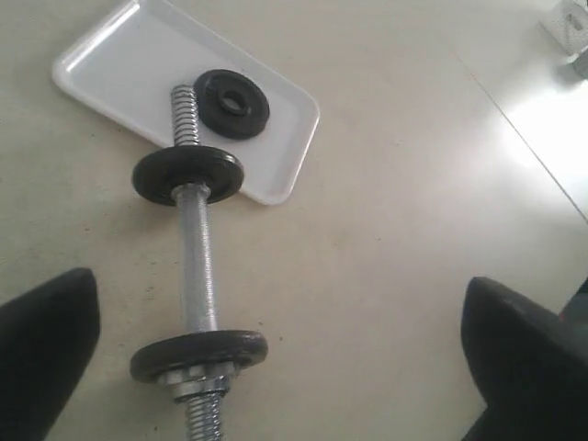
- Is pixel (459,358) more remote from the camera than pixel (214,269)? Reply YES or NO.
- YES
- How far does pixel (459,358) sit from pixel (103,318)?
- about 35 cm
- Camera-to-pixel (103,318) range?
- about 34 cm
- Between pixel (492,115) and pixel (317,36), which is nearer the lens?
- pixel (317,36)
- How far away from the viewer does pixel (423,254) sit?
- about 52 cm
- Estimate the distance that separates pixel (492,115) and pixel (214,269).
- about 59 cm
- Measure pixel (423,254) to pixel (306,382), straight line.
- about 22 cm
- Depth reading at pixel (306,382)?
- about 38 cm
